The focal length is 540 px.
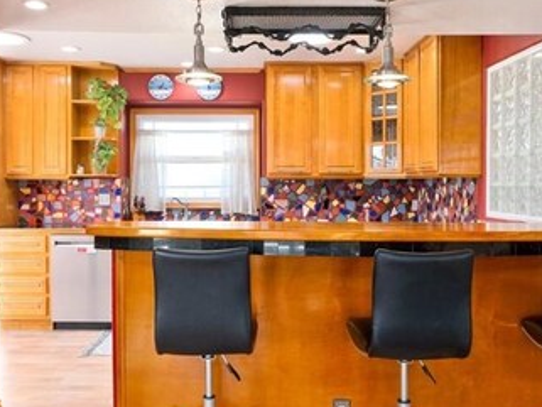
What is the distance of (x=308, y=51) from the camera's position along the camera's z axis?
195 inches

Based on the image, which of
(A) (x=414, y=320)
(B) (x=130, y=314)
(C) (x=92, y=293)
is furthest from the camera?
(C) (x=92, y=293)

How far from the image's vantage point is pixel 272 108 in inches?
206

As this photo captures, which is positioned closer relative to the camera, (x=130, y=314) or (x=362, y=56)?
(x=130, y=314)

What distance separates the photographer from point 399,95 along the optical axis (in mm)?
4946

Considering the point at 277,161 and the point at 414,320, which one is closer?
the point at 414,320

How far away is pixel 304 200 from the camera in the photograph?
5.58 metres

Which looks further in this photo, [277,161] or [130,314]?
[277,161]

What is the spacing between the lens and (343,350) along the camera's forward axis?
2.51 meters

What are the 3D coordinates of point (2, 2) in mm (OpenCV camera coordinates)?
(-1282, -961, 2553)

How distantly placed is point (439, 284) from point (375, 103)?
11.0 ft

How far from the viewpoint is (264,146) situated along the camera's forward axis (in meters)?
5.70

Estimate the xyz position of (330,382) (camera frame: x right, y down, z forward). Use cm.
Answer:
(27, 82, 252)

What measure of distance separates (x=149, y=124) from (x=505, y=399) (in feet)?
14.2

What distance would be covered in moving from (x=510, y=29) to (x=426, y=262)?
172 cm

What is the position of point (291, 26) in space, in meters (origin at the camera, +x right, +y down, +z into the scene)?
(0.10, -0.88, 2.68)

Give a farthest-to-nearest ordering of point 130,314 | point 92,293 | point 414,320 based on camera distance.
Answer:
point 92,293 > point 130,314 > point 414,320

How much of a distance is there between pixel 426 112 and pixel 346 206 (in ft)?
4.68

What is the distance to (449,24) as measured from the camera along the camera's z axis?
2946 millimetres

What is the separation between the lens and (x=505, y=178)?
4131 mm

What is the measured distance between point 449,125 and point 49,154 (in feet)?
12.0

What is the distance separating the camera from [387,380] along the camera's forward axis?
2.52 meters

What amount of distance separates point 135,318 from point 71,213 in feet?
11.1
